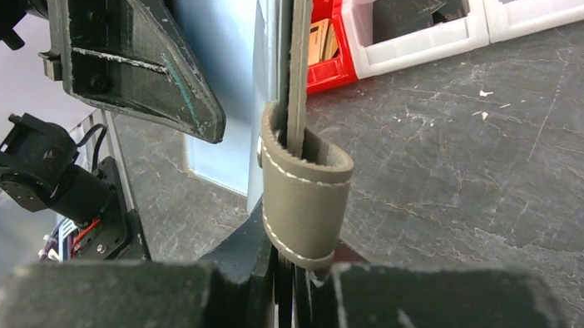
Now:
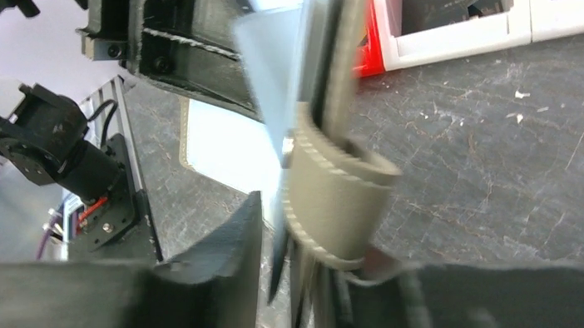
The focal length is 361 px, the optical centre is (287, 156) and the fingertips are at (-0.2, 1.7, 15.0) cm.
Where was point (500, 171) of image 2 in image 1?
[468, 166]
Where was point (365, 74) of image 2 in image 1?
[340, 84]
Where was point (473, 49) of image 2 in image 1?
[439, 53]
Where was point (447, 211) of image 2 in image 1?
[421, 208]
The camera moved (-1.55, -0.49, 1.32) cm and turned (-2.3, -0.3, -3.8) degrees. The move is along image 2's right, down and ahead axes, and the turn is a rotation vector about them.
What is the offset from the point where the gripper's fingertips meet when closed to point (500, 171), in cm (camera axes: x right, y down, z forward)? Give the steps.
In image 1: (468, 166)
Lens distortion: small
With the camera's turn undone = (468, 166) rotated by (2.3, 0.3, 3.8) degrees = (470, 164)
Disparity in x = 470 - 500 = -30 px
Pixels from centre = 470 - 287 = 183 px
Depth = (focal length * move right - pixels from centre * move ahead) / disparity = (361 * (-1.55) - 183 * 1.32) / (-30) = (-559.55 - 241.56) / (-30) = -801.11 / (-30) = 26.7 cm
Right of the camera = (x - centre x) * depth / focal length = (500 - 287) * 26.7 / 361 = 15.8 cm
Down from the camera = (y - centre y) * depth / focal length = (171 - 156) * 26.7 / 361 = 1.1 cm
From the fingertips = (right, down, depth) - fingertips = (15.8, 1.1, 26.7) - (-0.2, 1.7, 15.0) = (16.0, -0.6, 11.7) cm
Would closing now pinch that exact spot? no
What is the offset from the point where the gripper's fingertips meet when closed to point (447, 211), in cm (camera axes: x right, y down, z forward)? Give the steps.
In image 1: (421, 208)
Lens distortion: small
With the camera's turn undone = (421, 208) rotated by (2.3, 0.3, 3.8) degrees = (419, 202)
Disparity in x = 419 - 447 = -28 px
Pixels from centre = 419 - 287 = 132 px
Depth = (focal length * move right - pixels from centre * move ahead) / disparity = (361 * (-1.55) - 132 * 1.32) / (-28) = (-559.55 - 174.24) / (-28) = -733.79 / (-28) = 26.2 cm
Right of the camera = (x - centre x) * depth / focal length = (447 - 287) * 26.2 / 361 = 11.6 cm
Down from the camera = (y - centre y) * depth / focal length = (211 - 156) * 26.2 / 361 = 4.0 cm
From the fingertips = (right, down, depth) - fingertips = (11.6, 4.0, 26.2) - (-0.2, 1.7, 15.0) = (11.8, 2.3, 11.2) cm
Would closing now pinch that exact spot? no
